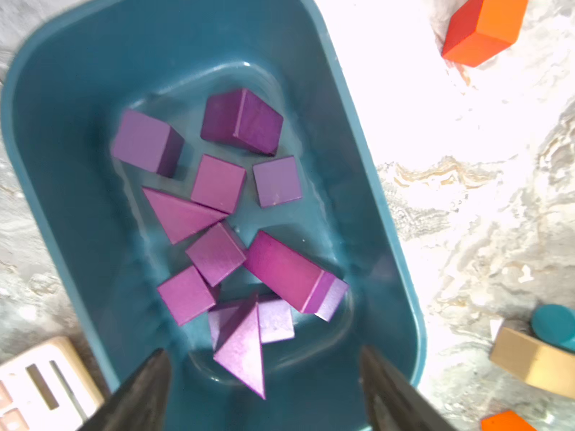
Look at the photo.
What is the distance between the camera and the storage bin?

Roughly 12.8 centimetres

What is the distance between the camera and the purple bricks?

Roughly 15.2 centimetres

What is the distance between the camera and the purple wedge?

Roughly 14.3 centimetres

